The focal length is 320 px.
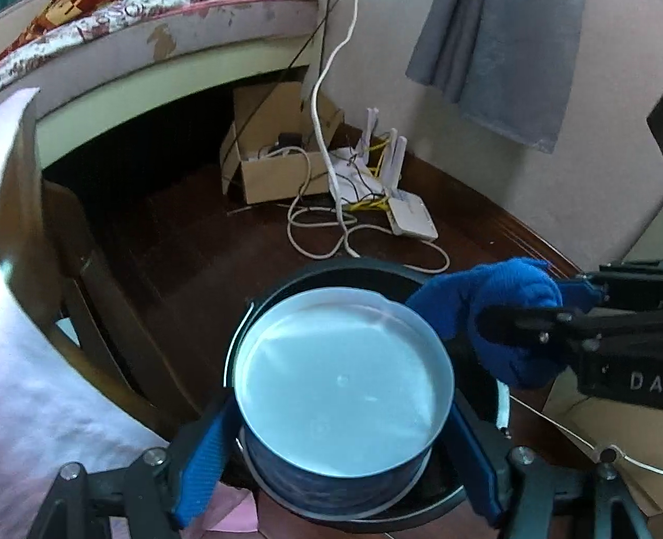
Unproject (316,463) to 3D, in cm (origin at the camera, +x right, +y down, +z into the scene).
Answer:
(-0.4, 4.8, 7.0)

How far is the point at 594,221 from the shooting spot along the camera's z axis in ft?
1.756

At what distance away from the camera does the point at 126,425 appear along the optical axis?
0.297 ft

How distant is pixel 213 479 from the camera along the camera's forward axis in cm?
7.6

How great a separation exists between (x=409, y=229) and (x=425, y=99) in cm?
35.3

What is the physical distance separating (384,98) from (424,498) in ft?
2.844

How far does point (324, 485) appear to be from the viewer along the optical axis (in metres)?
0.072

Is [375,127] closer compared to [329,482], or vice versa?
[329,482]

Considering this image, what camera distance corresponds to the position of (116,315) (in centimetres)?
42.3

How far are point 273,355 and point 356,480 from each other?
0.045m

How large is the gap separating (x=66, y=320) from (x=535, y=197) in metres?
0.986

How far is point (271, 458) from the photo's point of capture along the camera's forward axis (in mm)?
76

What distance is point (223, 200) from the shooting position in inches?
29.44

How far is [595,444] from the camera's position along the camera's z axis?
353 millimetres

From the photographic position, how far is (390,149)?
0.705 m

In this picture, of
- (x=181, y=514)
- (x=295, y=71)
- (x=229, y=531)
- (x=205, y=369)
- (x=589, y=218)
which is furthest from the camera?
(x=295, y=71)

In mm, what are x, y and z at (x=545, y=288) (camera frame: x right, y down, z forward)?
(104, 6, 131)

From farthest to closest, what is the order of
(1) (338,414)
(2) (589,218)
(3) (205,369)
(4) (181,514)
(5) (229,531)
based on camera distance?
(2) (589,218)
(3) (205,369)
(5) (229,531)
(1) (338,414)
(4) (181,514)

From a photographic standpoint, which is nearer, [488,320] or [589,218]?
[488,320]

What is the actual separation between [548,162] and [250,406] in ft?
2.453

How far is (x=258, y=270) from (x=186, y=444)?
1.816 feet

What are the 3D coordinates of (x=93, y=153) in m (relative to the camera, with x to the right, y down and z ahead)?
(-0.601, -0.319, 0.612)
